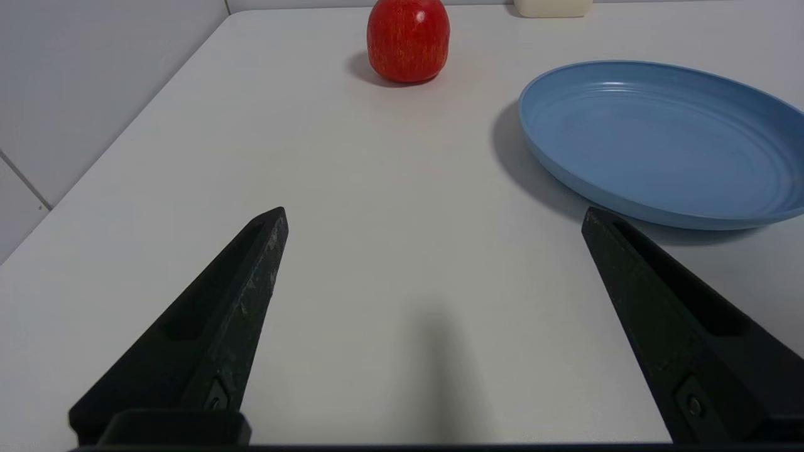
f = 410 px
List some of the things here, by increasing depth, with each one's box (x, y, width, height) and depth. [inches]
1. blue plate: [519, 61, 285, 169]; 11.4 in
2. red apple: [367, 0, 83, 83]; 13.2 in

